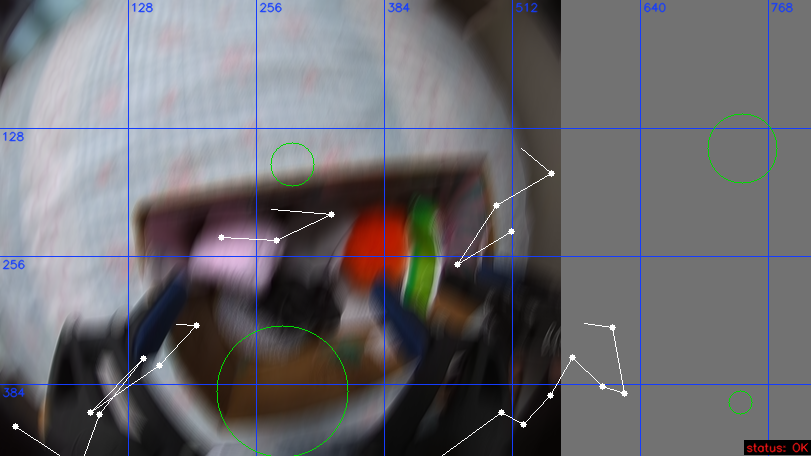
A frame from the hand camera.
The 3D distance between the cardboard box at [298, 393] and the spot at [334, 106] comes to 28.9 centimetres.
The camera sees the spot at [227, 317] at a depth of 18.2 centimetres.
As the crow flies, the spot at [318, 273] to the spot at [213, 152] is 15.1 centimetres.
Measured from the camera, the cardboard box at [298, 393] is 13.3 centimetres away.
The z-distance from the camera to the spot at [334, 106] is 22.1 centimetres.
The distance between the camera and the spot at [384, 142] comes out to 23.3 centimetres.
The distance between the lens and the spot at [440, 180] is 22.0 centimetres.
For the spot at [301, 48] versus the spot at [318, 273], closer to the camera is the spot at [318, 273].
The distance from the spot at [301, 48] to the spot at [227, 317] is 31.8 centimetres.
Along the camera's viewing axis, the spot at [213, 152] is 20.1 centimetres out.
